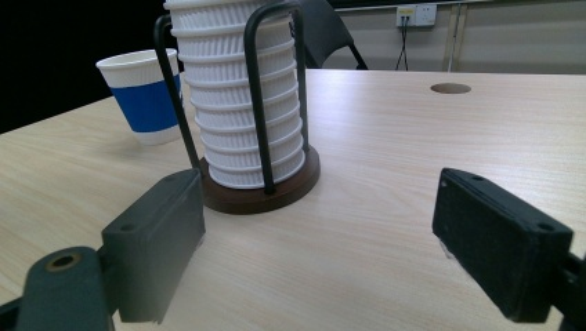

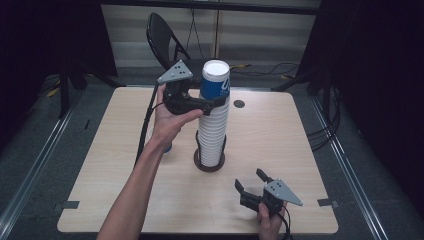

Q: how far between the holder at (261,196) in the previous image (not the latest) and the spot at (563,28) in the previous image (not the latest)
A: 1611 mm
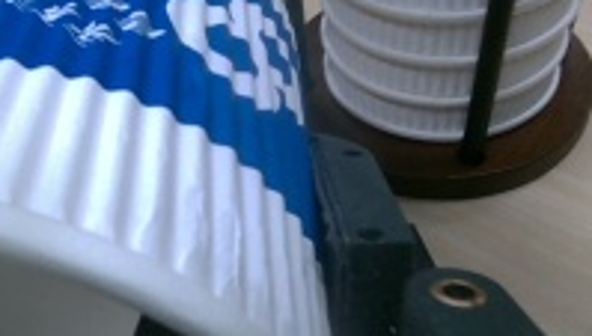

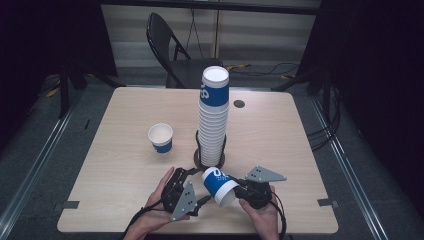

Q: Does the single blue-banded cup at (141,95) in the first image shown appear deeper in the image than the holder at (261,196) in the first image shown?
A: Yes
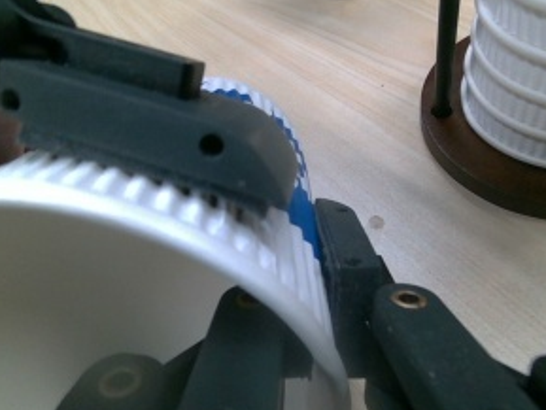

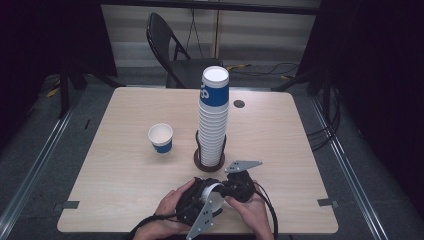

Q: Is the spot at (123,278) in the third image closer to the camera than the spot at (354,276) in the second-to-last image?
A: Yes
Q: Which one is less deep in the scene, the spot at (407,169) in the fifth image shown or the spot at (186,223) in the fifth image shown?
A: The spot at (186,223) in the fifth image shown
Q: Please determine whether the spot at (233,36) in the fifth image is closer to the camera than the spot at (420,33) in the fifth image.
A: No
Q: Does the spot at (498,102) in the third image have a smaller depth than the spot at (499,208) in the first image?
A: No
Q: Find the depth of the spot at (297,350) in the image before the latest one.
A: 70 mm
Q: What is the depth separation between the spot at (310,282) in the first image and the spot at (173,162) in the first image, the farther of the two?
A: 136 mm
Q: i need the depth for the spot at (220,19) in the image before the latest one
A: 286 mm
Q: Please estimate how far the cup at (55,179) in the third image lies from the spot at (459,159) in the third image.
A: 165 mm
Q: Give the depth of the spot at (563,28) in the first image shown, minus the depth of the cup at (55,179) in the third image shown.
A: 1159 mm
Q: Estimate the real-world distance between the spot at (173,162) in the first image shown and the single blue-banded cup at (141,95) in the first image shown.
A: 76 mm
